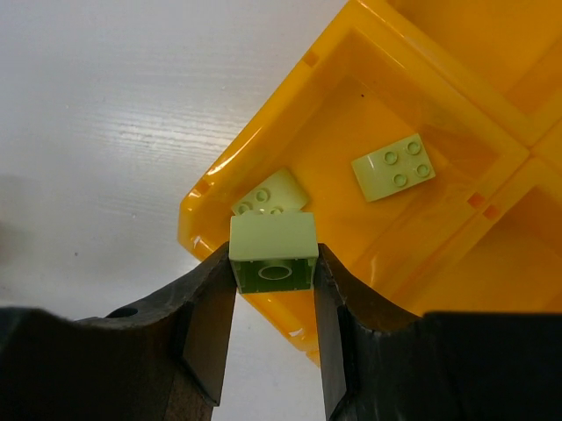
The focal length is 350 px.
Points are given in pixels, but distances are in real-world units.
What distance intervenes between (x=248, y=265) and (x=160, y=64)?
20.1 cm

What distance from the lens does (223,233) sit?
0.790ft

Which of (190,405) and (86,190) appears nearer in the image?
(190,405)

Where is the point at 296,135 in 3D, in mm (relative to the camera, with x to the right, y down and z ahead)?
(6, -53, 249)

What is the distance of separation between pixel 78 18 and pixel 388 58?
9.57 inches

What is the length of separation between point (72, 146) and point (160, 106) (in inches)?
3.22

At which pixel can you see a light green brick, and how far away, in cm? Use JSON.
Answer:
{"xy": [273, 248], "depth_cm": 12.3}

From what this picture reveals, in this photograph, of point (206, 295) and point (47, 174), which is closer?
point (206, 295)

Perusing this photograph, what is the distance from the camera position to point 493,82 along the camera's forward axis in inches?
9.12

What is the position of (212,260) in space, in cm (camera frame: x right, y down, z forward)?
(-2.6, 1.8, 11.9)

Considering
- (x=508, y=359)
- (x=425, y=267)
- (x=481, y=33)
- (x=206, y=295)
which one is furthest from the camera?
(x=481, y=33)

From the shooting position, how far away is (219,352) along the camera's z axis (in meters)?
0.110

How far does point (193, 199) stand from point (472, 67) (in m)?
0.204

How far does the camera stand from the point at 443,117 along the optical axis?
0.180 metres

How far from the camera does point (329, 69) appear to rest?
19.3 cm

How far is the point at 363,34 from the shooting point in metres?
0.167

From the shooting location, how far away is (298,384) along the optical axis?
0.272 meters

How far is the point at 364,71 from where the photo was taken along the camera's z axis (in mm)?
209
